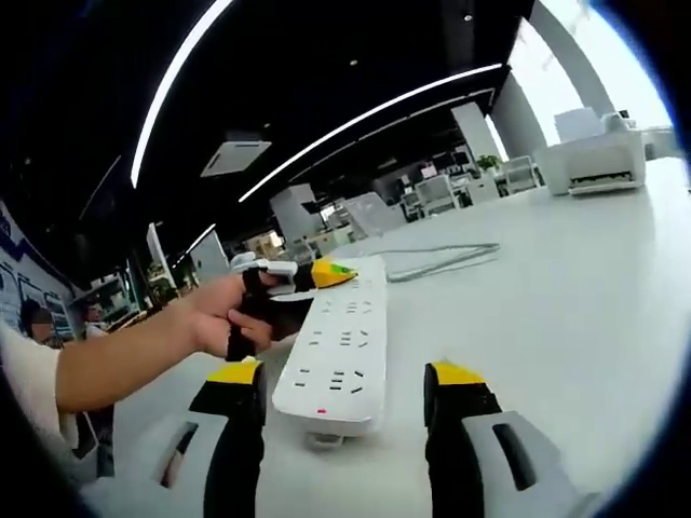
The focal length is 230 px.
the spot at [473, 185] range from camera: 2.417 metres
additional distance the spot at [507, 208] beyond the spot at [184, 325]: 0.336 metres
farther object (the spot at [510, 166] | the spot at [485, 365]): the spot at [510, 166]
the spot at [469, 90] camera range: 3.313 metres
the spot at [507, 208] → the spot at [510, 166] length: 2.477 metres
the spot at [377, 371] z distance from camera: 0.144 metres
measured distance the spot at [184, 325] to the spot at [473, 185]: 3.040 metres
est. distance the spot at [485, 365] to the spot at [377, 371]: 0.086 metres
